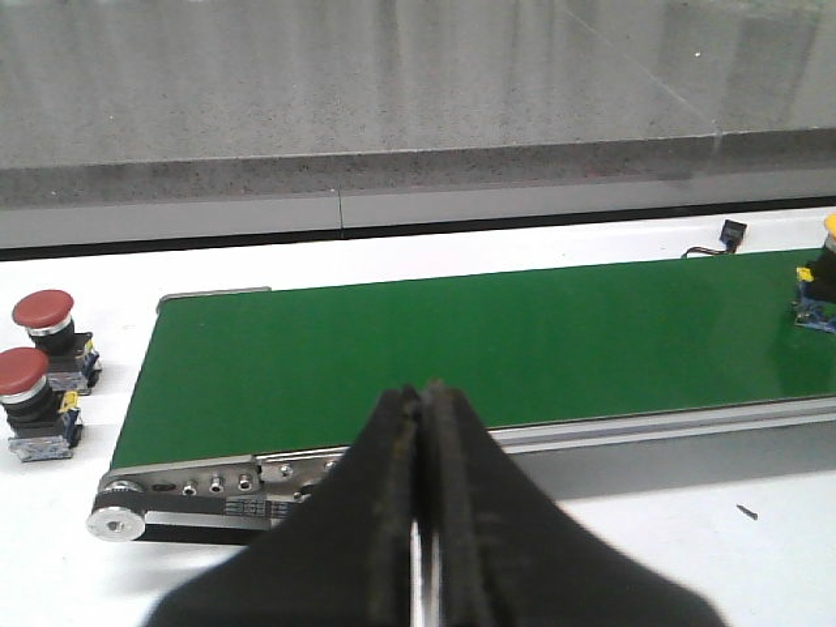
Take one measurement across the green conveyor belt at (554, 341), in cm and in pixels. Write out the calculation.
True span ≈ 42.5 cm
Edge pixels: (137, 384), (792, 318)
Apparent span = √((792 - 137)² + (384 - 318)²) = 658 px
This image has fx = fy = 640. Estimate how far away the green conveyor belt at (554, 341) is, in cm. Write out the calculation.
Depth = focal length · true span / apparent span = 640 · 42.5 / 658 = 41.3 cm
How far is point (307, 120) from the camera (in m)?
0.659
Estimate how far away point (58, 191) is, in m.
0.585
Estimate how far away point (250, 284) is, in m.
0.590
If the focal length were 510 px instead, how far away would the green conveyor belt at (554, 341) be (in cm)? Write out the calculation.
Depth = focal length · true span / apparent span = 510 · 42.5 / 658 = 32.9 cm
